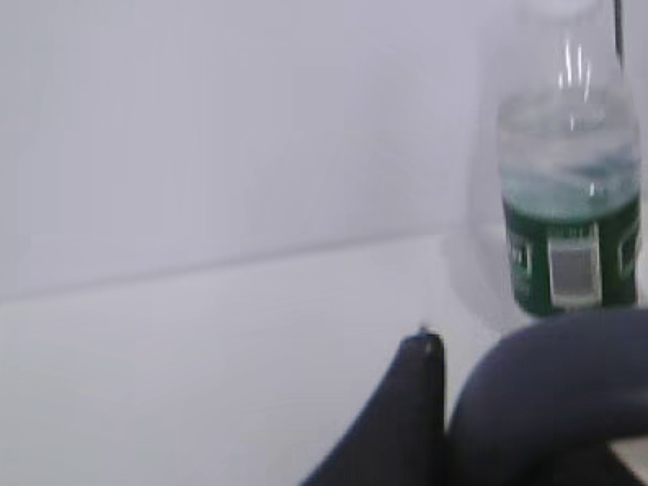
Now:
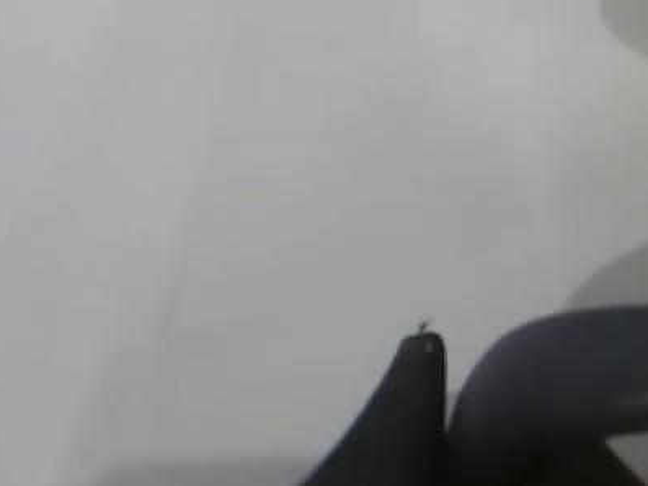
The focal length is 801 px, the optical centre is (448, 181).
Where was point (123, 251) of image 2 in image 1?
out of view
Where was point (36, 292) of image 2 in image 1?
out of view
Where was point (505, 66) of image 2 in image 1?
hidden
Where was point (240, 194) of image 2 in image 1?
out of view
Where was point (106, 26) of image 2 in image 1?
[191, 410]
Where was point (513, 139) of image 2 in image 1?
out of view
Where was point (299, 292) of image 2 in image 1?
out of view
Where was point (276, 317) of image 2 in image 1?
out of view
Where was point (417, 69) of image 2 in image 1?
hidden
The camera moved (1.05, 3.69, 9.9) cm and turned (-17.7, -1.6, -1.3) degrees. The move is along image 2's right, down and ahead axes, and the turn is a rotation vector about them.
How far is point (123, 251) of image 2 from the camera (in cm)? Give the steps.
In image 1: out of view, so can't triangulate
Estimated depth ≈ 19.4 cm
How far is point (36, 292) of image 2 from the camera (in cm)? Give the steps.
In image 1: out of view, so can't triangulate
Estimated depth ≈ 18.8 cm
